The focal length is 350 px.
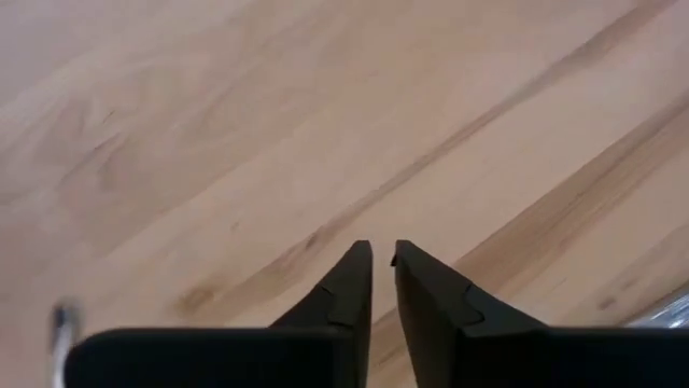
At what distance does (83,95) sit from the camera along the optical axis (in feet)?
0.558

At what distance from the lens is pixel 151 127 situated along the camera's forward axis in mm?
167

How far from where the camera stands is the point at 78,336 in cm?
15.1

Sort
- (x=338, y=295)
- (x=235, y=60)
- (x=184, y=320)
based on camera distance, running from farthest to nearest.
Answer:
(x=235, y=60)
(x=184, y=320)
(x=338, y=295)

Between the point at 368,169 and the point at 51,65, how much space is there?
0.167 meters

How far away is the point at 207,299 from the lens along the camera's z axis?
0.154 metres

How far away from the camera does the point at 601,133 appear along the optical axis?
16.7cm

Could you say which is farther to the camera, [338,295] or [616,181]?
[616,181]

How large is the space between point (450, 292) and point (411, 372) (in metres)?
0.096

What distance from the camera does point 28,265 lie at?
6.16 inches

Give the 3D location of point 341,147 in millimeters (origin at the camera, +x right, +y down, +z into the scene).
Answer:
(-2, -24, 166)

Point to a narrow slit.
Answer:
[380, 253]

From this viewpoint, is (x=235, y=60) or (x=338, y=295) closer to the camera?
(x=338, y=295)

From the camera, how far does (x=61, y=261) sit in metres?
0.157

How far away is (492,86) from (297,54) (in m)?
0.098

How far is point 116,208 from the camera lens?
16.1 cm

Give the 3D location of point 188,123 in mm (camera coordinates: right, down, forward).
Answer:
(-76, -36, 168)

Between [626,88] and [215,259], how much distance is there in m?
0.214
